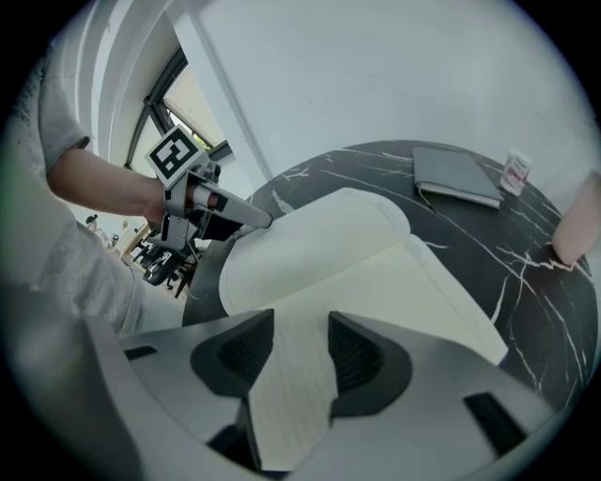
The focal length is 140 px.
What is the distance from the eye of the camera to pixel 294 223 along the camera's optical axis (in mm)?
221

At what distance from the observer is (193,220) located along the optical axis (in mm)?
175

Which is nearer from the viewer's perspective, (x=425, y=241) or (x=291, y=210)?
(x=425, y=241)

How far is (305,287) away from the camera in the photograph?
13.7cm

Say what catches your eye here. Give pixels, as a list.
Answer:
- closed grey book (455, 178)

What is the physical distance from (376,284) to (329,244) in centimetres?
7.1

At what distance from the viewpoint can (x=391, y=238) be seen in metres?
0.142

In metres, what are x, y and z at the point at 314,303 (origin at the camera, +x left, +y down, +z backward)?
(-0.010, 0.058, -0.123)

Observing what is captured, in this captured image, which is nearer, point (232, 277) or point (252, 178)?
point (232, 277)

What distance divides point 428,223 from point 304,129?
1.860 feet

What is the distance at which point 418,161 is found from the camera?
21.6 centimetres

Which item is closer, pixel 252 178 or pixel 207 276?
pixel 207 276

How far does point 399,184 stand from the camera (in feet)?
0.677

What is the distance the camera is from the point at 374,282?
0.382 ft

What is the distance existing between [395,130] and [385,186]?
1.326 ft

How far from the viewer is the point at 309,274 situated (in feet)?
0.484

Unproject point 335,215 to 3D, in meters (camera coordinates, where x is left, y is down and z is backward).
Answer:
(-0.047, -0.037, -0.201)

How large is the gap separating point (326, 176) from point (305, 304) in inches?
11.43
